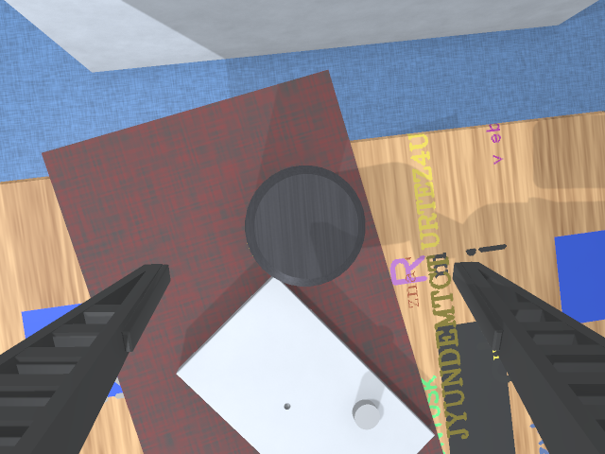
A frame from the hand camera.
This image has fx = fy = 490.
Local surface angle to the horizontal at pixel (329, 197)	0 deg
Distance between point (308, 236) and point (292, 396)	16.9 centimetres
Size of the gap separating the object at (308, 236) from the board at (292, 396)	1.2 centimetres
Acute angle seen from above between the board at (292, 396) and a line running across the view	45 deg
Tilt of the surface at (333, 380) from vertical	90 deg
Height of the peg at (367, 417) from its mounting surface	0.9 centimetres
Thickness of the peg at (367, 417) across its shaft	1.7 centimetres
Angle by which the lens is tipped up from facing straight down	6 deg
